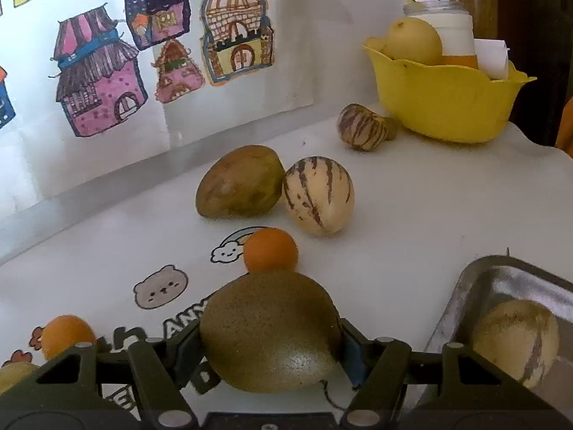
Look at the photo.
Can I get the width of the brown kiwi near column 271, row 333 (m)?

0.053 m.

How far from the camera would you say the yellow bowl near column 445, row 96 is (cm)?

25.6 cm.

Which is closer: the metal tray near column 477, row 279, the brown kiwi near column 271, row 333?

The brown kiwi.

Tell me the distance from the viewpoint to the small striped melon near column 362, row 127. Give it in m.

0.288 m.

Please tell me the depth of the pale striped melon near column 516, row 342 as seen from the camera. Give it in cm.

10.7 cm.

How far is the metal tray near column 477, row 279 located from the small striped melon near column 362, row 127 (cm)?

18.7 cm.

